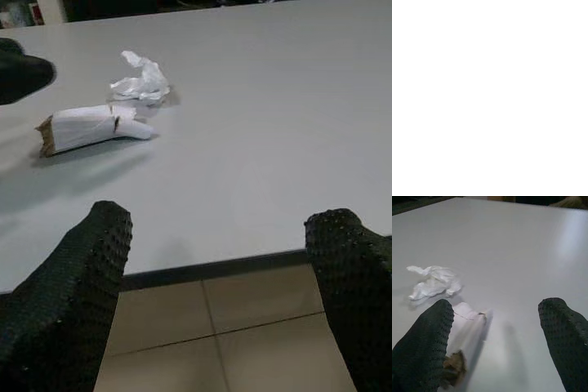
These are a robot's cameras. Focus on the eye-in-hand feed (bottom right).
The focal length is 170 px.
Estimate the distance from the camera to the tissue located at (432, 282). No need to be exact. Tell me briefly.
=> The depth is 231 millimeters.
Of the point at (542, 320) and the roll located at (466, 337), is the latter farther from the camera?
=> Yep
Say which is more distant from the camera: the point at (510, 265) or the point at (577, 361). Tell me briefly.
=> The point at (510, 265) is further.
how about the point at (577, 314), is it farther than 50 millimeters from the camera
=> Yep
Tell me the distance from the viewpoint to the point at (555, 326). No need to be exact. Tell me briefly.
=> Estimated at 84 millimeters.
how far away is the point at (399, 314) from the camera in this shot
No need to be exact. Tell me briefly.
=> I'd estimate 215 millimeters.
